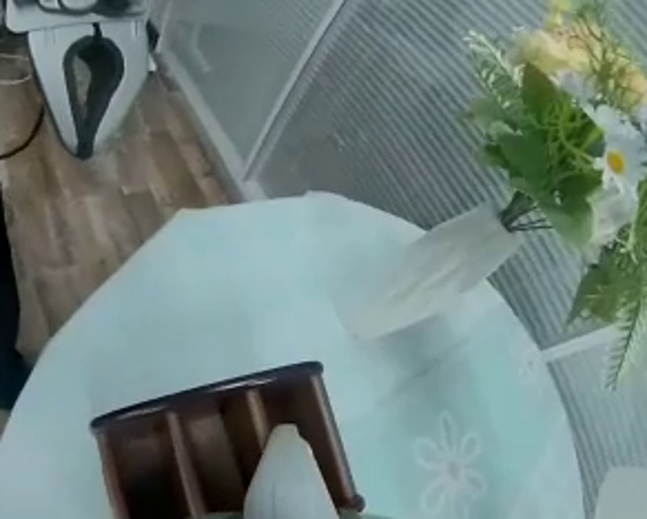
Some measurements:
**Question:** 3in — is the container located at <207, 440> closer than that to the camera?
A) No
B) Yes
**Answer:** A

**Question:** distance from camera to the spot at pixel <448, 382>?
A) 82in
B) 49in
C) 18in
D) 30in
**Answer:** C

**Question:** Give me the range from the camera to the spot at pixel <140, 109>.
A) 26in
B) 57in
**Answer:** B

**Question:** closest to cam between the spot at pixel <244, 176> and the spot at pixel <87, 178>?
A) the spot at pixel <87, 178>
B) the spot at pixel <244, 176>
**Answer:** A

**Question:** Does the spot at pixel <273, 262> lie beyond 26in of the camera?
A) Yes
B) No
**Answer:** B

**Question:** I'd like the distance from the camera to the spot at pixel <366, 378>.
A) 8in
B) 15in
C) 27in
**Answer:** B

**Question:** how far is the spot at pixel <140, 109> from the container located at <207, 440> in real life
A) 538in
B) 68in
C) 269in
D) 135in
**Answer:** B

**Question:** I'm wondering how far the spot at pixel <366, 378> is from the spot at pixel <87, 178>.
A) 12in
B) 19in
C) 51in
D) 31in
**Answer:** C

